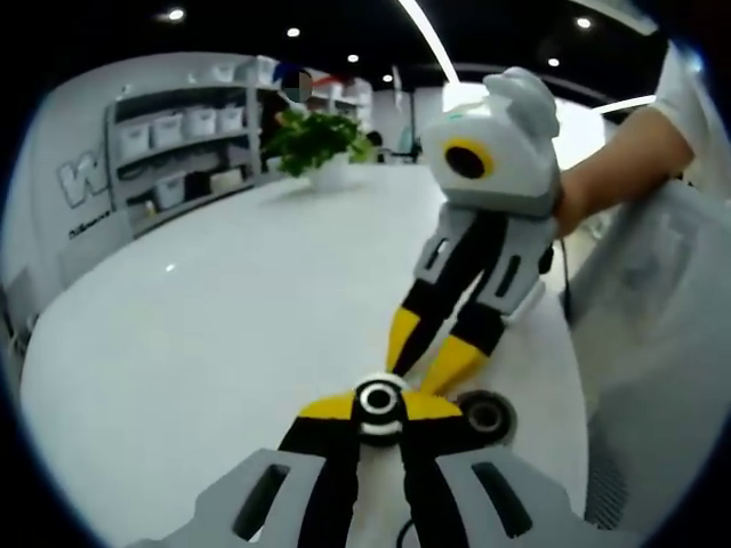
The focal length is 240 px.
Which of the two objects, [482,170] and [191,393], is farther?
[191,393]

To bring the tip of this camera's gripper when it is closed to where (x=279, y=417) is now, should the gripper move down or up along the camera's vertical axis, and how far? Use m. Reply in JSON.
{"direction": "down", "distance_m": 0.029}

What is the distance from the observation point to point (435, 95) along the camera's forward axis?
392.1cm

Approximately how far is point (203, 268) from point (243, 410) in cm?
28.5

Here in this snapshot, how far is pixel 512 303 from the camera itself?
10.8cm

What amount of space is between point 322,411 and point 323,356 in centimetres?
9.0

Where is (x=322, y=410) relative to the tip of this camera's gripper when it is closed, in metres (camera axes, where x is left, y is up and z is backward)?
(0.024, 0.006, 0.028)

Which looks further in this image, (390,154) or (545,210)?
(390,154)

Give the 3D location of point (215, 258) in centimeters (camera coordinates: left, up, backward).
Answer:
(26.9, 3.8, -35.0)

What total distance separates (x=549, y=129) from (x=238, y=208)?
2.758 feet

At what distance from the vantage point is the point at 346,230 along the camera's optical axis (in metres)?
0.418

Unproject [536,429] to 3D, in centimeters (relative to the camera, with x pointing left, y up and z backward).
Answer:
(-10.3, -9.4, -10.6)

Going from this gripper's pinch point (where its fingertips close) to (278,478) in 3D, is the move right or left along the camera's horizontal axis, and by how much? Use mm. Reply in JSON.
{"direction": "left", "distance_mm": 31}

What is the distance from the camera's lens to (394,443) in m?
0.113

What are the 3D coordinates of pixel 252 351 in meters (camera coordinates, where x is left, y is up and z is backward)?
(0.100, -0.059, -0.179)

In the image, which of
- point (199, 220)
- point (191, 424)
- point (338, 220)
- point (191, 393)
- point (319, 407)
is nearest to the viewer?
point (319, 407)

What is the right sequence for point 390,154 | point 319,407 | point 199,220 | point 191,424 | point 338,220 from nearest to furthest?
point 319,407
point 191,424
point 338,220
point 199,220
point 390,154

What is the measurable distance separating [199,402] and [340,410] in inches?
5.04

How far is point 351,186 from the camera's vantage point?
2.738ft

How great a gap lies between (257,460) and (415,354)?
115 millimetres

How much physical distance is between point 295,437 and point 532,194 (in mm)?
149

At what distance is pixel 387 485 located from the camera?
93 mm

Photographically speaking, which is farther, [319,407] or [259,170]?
[259,170]

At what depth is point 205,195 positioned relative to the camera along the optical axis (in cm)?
171.4

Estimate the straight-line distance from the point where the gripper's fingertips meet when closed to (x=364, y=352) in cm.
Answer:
6.4

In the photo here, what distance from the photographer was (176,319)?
21.2 cm

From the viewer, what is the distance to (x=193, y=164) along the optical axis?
5.887 feet
